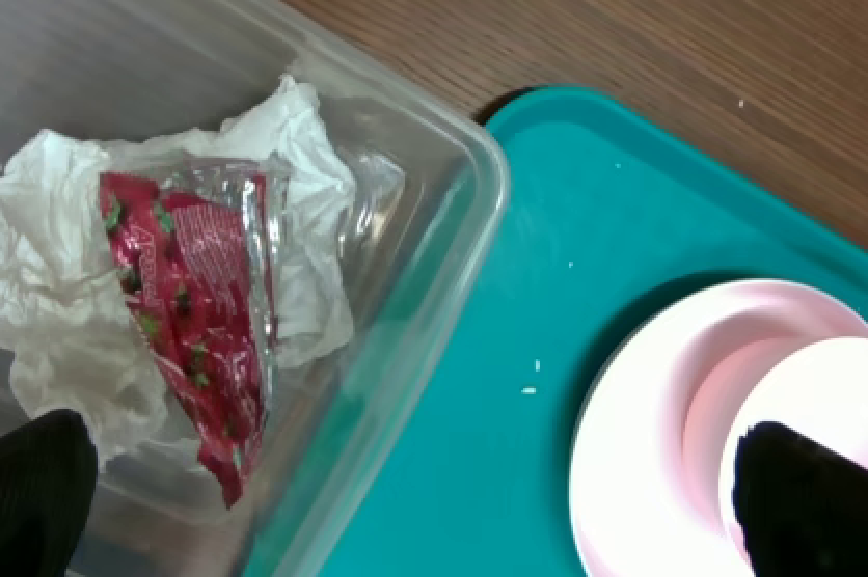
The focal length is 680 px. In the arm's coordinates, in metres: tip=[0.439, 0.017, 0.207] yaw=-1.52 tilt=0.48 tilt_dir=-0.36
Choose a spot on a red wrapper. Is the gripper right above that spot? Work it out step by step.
Red wrapper: pixel (192, 221)
Where the gripper would land: (323, 283)
Error right in the picture ≈ -0.047 m
Error up in the picture ≈ 0.025 m
Picture right, in the arm's axes = (cos(yaw), sin(yaw)) = (cos(-1.52), sin(-1.52)) = (0.051, -0.999)
Picture up, in the arm's axes = (-sin(yaw), cos(yaw)) = (0.999, 0.051)
Move = error right × picture right + error up × picture up = -0.047 × (0.051, -0.999) + 0.025 × (0.999, 0.051) = (0.023, 0.048) m
New position = tip + move = (0.439, 0.017) + (0.023, 0.048) = (0.462, 0.065) m
Distance to move = √(0.023² + 0.048²) = 0.053 m
Lined up (within 0.02 m)? 0.053 ≥ 0.02, so no
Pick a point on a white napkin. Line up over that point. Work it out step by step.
White napkin: pixel (44, 301)
Where the gripper would land: (323, 283)
Error right in the picture ≈ -0.101 m
Error up in the picture ≈ -0.005 m
Picture right, in the arm's axes = (cos(yaw), sin(yaw)) = (cos(-1.52), sin(-1.52)) = (0.051, -0.999)
Picture up, in the arm's axes = (-sin(yaw), cos(yaw)) = (0.999, 0.051)
Move = error right × picture right + error up × picture up = -0.101 × (0.051, -0.999) + (-0.005) × (0.999, 0.051) = (-0.010, 0.101) m
New position = tip + move = (0.439, 0.017) + (-0.010, 0.101) = (0.429, 0.118) m
Distance to move = √((-0.010)² + 0.101²) = 0.101 m
Already lined up (within 0.02 m)? 0.101 ≥ 0.02, so no
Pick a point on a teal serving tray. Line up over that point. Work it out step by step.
Teal serving tray: pixel (638, 225)
Where the gripper would land: (323, 283)
Error right in the picture ≈ 0.155 m
Error up in the picture ≈ 0.023 m
Picture right, in the arm's axes = (cos(yaw), sin(yaw)) = (cos(-1.52), sin(-1.52)) = (0.051, -0.999)
Picture up, in the arm's axes = (-sin(yaw), cos(yaw)) = (0.999, 0.051)
Move = error right × picture right + error up × picture up = 0.155 × (0.051, -0.999) + 0.023 × (0.999, 0.051) = (0.031, -0.154) m
New position = tip + move = (0.439, 0.017) + (0.031, -0.154) = (0.470, -0.137) m
Distance to move = √(0.031² + (-0.154)²) = 0.157 m
Already lined up (within 0.02 m)? 0.157 ≥ 0.02, so no
